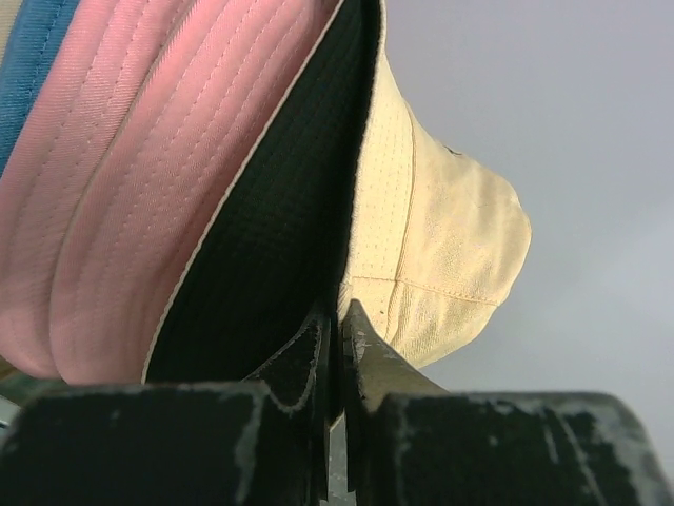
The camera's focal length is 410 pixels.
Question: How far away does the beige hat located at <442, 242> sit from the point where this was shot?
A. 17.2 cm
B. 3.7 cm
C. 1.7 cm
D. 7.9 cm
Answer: A.

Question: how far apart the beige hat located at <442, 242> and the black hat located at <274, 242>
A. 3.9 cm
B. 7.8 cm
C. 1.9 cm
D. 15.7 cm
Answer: B.

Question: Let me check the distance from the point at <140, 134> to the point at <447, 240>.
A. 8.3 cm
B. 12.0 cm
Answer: B.

